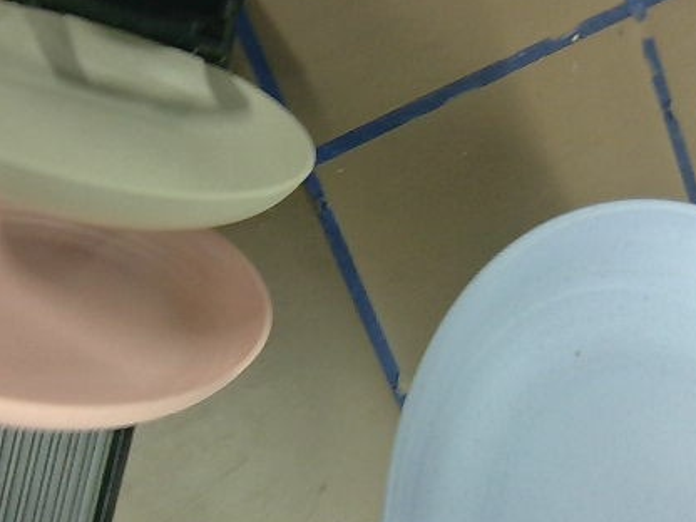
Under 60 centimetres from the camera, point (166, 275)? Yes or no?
Yes
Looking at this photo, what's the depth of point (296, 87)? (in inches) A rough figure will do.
18 inches.
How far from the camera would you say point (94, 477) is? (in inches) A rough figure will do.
Estimated at 16 inches.
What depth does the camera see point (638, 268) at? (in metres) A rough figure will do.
The camera is 0.20 metres from point (638, 268).
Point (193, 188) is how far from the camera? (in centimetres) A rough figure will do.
About 28 centimetres from the camera.
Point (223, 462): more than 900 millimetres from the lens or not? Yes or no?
No
